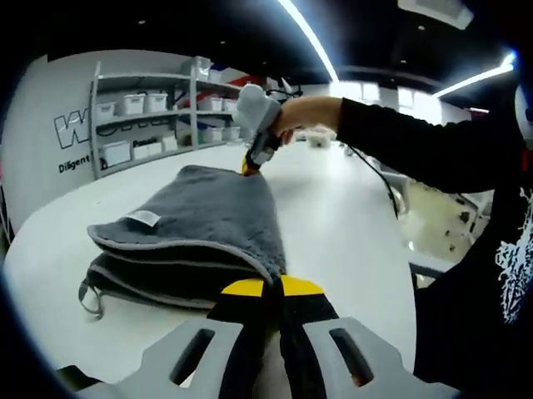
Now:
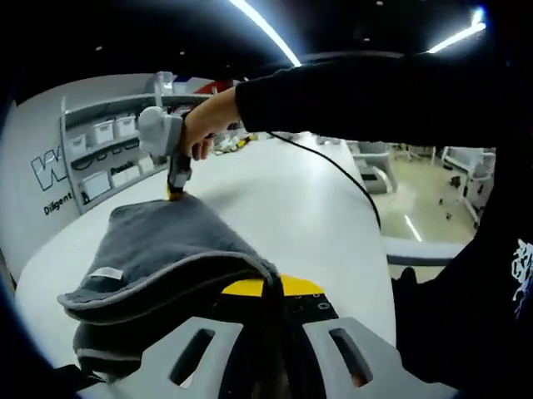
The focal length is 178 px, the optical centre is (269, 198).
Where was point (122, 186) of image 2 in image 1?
[143, 160]
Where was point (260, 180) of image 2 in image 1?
[297, 176]
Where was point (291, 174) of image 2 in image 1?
[325, 176]
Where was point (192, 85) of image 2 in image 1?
[227, 75]
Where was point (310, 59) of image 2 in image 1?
[345, 71]
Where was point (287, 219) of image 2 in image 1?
[328, 209]
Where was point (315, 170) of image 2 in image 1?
[345, 177]
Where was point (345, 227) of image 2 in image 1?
[373, 222]
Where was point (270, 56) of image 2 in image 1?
[306, 61]
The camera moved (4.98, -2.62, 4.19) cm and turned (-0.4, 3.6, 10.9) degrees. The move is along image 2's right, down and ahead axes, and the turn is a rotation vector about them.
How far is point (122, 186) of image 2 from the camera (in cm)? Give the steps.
In image 1: (143, 160)
Lens distortion: too large to triangulate
Depth by eye: about 164.1 cm
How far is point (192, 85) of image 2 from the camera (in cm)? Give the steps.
In image 1: (227, 75)
Lens distortion: too large to triangulate
Depth by eye: about 326.0 cm
